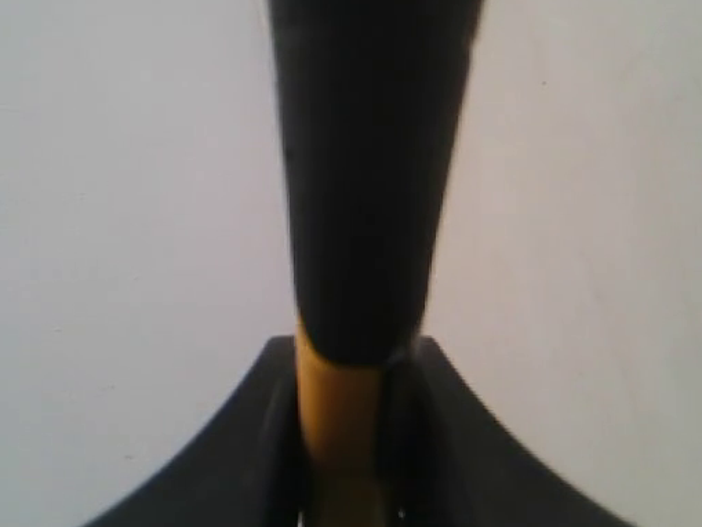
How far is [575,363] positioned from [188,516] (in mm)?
218

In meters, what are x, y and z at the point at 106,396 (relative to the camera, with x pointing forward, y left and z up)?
(0.335, 0.117, -0.063)

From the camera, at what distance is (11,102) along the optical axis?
328 mm

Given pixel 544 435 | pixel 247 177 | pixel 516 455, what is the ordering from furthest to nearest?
pixel 247 177
pixel 544 435
pixel 516 455

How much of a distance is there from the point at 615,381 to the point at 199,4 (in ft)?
1.020

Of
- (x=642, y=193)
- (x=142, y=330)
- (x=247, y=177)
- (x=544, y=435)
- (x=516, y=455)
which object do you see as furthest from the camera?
(x=247, y=177)

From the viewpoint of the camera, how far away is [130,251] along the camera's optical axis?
35.2cm

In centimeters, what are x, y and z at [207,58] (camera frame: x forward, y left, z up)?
(39.7, 8.6, 12.2)

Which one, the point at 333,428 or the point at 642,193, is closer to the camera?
the point at 333,428

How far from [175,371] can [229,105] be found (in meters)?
0.158

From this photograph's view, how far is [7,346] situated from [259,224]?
0.148 metres

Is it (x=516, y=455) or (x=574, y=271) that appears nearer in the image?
(x=516, y=455)

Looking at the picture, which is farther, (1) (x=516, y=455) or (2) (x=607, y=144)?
(2) (x=607, y=144)

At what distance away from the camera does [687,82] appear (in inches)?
8.27

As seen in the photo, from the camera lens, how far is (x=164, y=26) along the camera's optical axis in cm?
38.4

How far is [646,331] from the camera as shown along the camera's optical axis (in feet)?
0.771

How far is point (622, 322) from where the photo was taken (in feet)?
0.794

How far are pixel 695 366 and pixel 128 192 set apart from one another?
273 millimetres

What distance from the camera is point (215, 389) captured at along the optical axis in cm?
36.9

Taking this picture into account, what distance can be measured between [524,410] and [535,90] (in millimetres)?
129

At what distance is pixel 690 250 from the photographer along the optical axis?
0.218 metres

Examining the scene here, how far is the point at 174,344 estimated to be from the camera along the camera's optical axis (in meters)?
0.359

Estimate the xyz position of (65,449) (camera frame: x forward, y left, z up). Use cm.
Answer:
(32.1, 13.0, -8.4)
